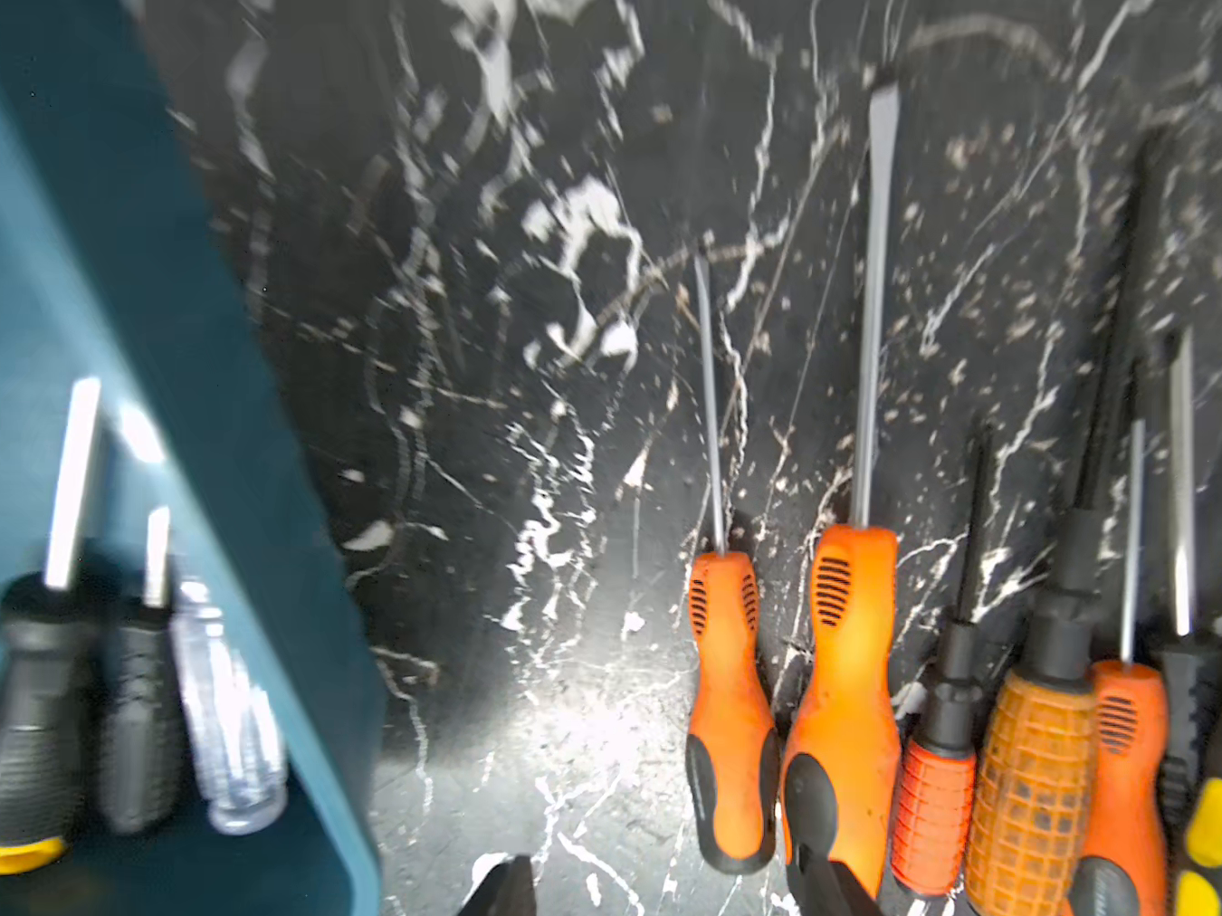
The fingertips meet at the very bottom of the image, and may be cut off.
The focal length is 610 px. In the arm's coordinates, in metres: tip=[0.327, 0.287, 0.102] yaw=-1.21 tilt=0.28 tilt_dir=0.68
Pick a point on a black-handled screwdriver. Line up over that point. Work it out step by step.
Black-handled screwdriver: pixel (29, 751)
Going straight down, the gripper lands at: (700, 693)
Offset right in the picture ≈ -0.168 m
Offset up in the picture ≈ -0.008 m
Picture right, in the arm's axes = (cos(yaw), sin(yaw)) = (cos(-1.21), sin(-1.21)) = (0.353, -0.936)
Picture up, in the arm's axes = (-sin(yaw), cos(yaw)) = (0.936, 0.353)
Move = offset right × picture right + offset up × picture up = -0.168 × (0.353, -0.936) + (-0.008) × (0.936, 0.353) = (-0.067, 0.154) m
Goal = tip + move = (0.327, 0.287) + (-0.067, 0.154) = (0.260, 0.441) m
Distance to move = √((-0.067)² + 0.154²) = 0.168 m
Lined up already (within 0.02 m)? 0.168 ≥ 0.02, so no
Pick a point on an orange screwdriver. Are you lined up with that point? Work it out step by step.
Orange screwdriver: pixel (1115, 906)
Going straight down, the gripper lands at: (700, 693)
Offset right in the picture ≈ 0.108 m
Offset up in the picture ≈ -0.047 m
Picture right, in the arm's axes = (cos(yaw), sin(yaw)) = (cos(-1.21), sin(-1.21)) = (0.353, -0.936)
Picture up, in the arm's axes = (-sin(yaw), cos(yaw)) = (0.936, 0.353)
Move = offset right × picture right + offset up × picture up = 0.108 × (0.353, -0.936) + (-0.047) × (0.936, 0.353) = (-0.006, -0.118) m
Goal = tip + move = (0.327, 0.287) + (-0.006, -0.118) = (0.321, 0.169) m
Distance to move = √((-0.006)² + (-0.118)²) = 0.118 m
Lined up (within 0.02 m)? 0.118 ≥ 0.02, so no
